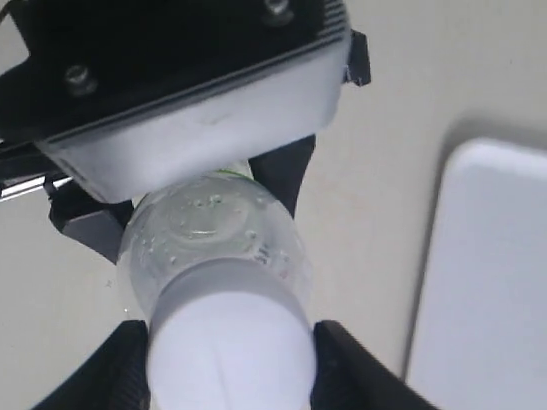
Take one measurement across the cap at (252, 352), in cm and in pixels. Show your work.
Physical size ≈ 3.7 cm
Edge pixels: (148, 352), (314, 352)
Size in the image = 314 - 148 = 166 px
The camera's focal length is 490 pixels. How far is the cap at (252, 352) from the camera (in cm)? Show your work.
Depth = focal length * physical size / size in the image = 490 * 3.7 / 166 = 10.9 cm
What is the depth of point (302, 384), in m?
0.11
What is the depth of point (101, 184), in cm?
11.3
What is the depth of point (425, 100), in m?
0.36
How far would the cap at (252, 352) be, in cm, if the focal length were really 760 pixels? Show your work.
Depth = focal length * physical size / size in the image = 760 * 3.7 / 166 = 16.9 cm
